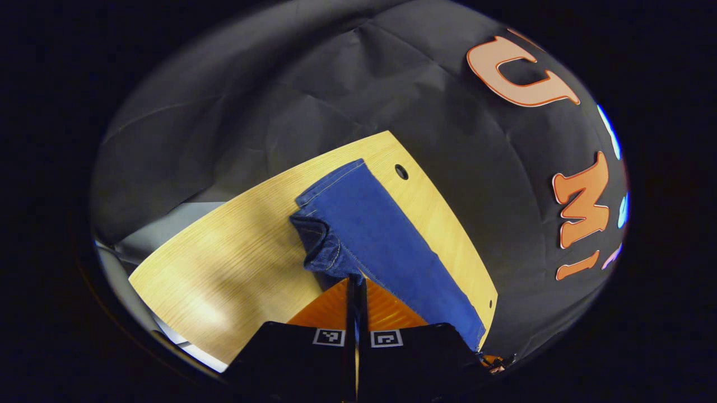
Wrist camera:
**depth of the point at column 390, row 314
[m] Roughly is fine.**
Depth: 0.08m.

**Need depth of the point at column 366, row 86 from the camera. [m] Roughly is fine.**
0.48m or so.

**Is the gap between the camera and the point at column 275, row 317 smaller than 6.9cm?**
no

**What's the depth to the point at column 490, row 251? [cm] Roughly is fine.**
Estimated at 61cm.

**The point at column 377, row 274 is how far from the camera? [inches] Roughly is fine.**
That's 12in.

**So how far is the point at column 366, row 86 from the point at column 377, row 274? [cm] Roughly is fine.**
I get 62cm.

